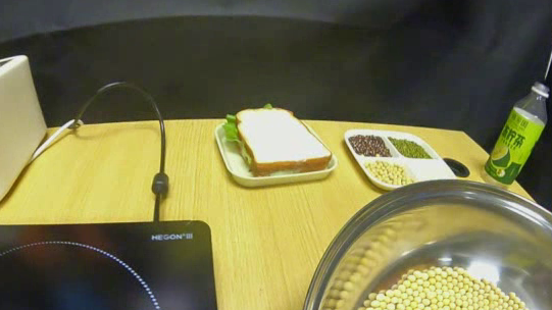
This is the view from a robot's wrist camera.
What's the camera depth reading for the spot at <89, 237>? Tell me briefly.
About 21.7 cm from the camera.

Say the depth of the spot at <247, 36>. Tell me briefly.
The spot at <247, 36> sits about 53.2 cm away.

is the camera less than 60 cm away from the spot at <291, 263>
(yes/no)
yes

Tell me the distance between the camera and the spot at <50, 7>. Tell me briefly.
Somewhere near 40.5 cm.

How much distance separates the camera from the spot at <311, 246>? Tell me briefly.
About 28.9 cm from the camera.

